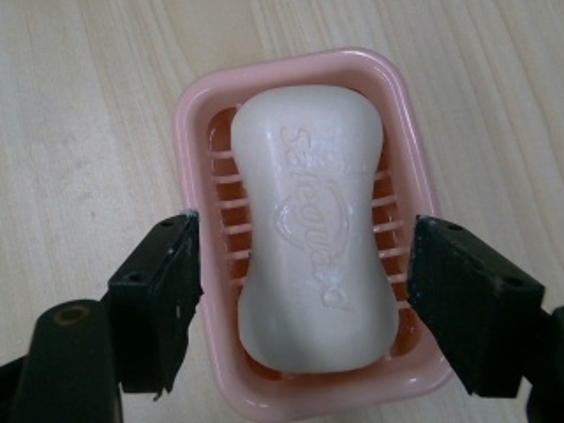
(1) Please tell me whether the spot at pixel x=490, y=57 or the soap located at x=312, y=219 is farther from the camera.
Solution: the spot at pixel x=490, y=57
(2) Which one is closer up, the dish located at x=194, y=106 or the spot at pixel x=531, y=150?
Solution: the dish located at x=194, y=106
(3) Estimate, in the real 3D scene, the distance from the dish located at x=194, y=106 to the soap located at x=312, y=219.
Solution: 2.4 inches
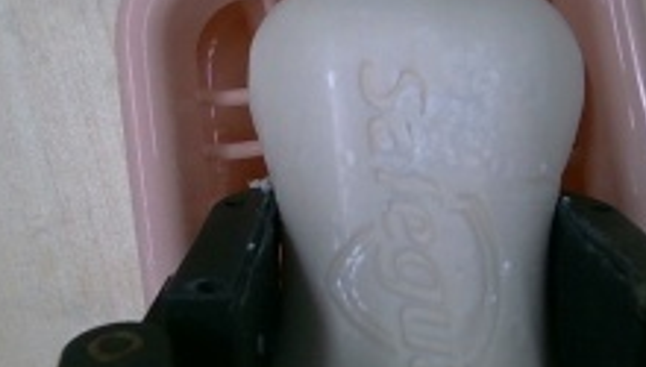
(4) Please tell me whether the soap bar located at x=415, y=262 or the pink soap dish located at x=151, y=57 is farther from the camera.
Solution: the pink soap dish
(5) Which one is closer up, the spot at pixel x=54, y=127 or the spot at pixel x=312, y=251?
Solution: the spot at pixel x=312, y=251
(6) Estimate, in the real 3D scene, the distance from the pink soap dish located at x=151, y=57 to the soap bar located at x=415, y=262.
Solution: 2.3 inches
